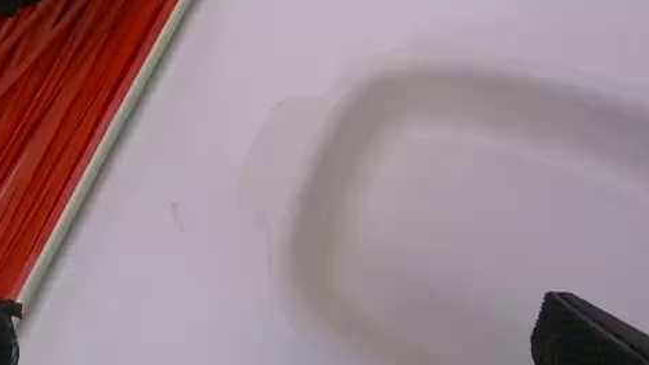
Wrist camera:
Forward distance along the approach axis, fingertips to the white dish at [496, 219]? (Unit: cm) Roughly is fine. Return JSON. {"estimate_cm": 14}
lateral delta fingertips to the white dish at [496, 219]
(Unit: cm) Roughly is fine. Return JSON. Use signs: + is right. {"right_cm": 10}
Exercise: find the lateral displacement from the fingertips to the pale tray at [39, 97]. (Unit: cm) Roughly is fine. Return JSON. Count right as positive. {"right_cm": -15}
